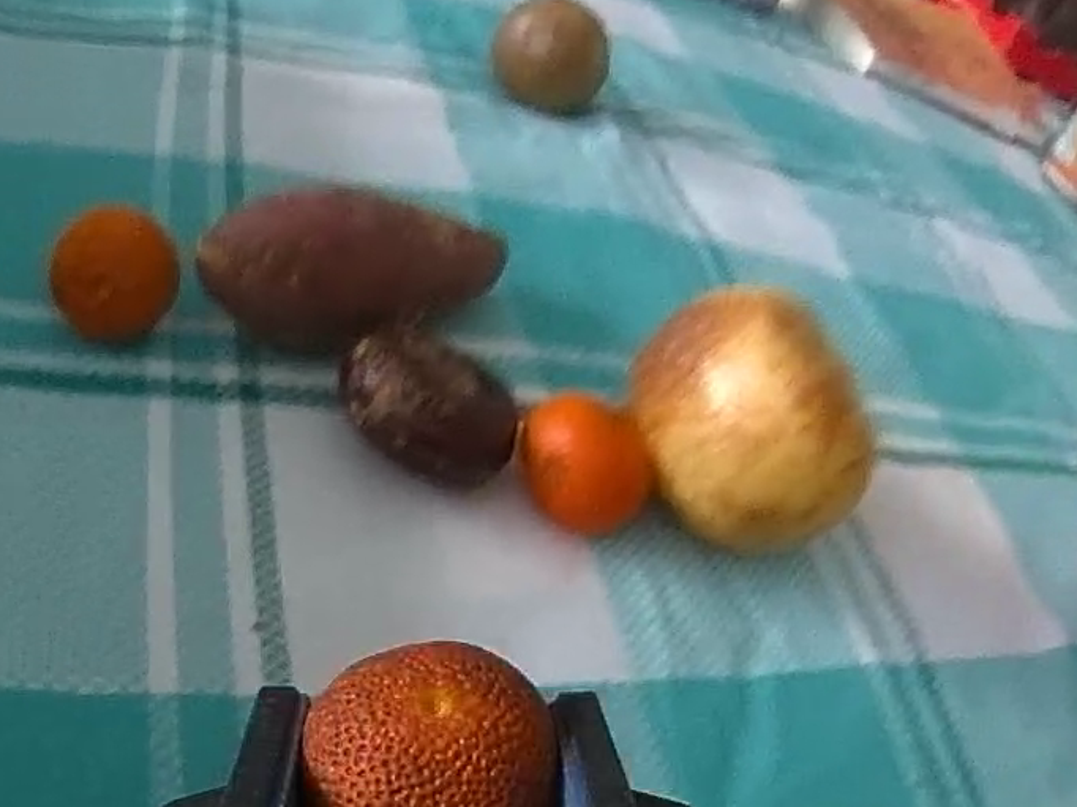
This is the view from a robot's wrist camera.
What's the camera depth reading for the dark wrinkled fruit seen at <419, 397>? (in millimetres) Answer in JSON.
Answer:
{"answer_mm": 215}
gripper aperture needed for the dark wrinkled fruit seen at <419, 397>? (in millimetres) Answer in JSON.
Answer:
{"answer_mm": 44}
